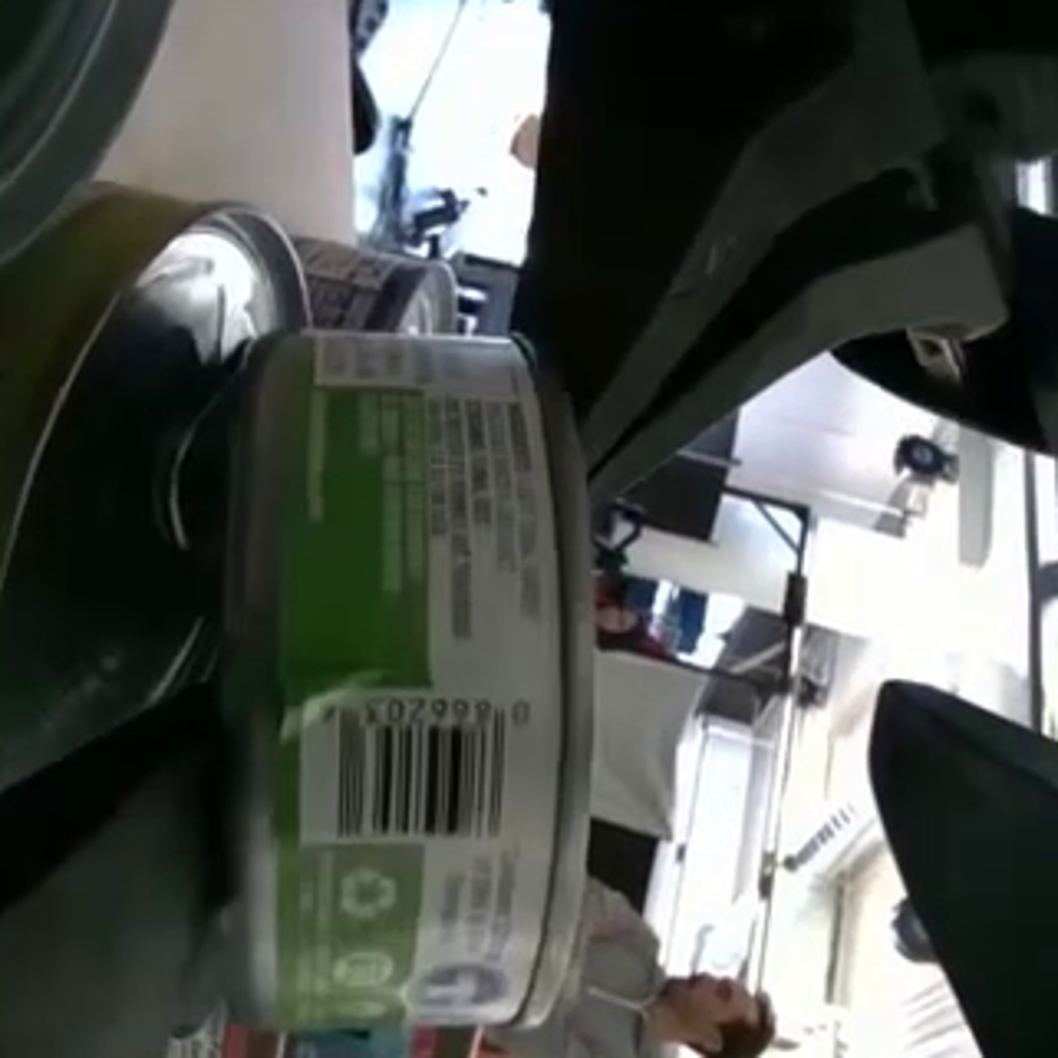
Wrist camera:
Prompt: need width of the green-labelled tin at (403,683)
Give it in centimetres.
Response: About 3.2 centimetres.

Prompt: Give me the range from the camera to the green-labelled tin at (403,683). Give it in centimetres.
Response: About 9.2 centimetres.

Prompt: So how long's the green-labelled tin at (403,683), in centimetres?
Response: About 6.8 centimetres.

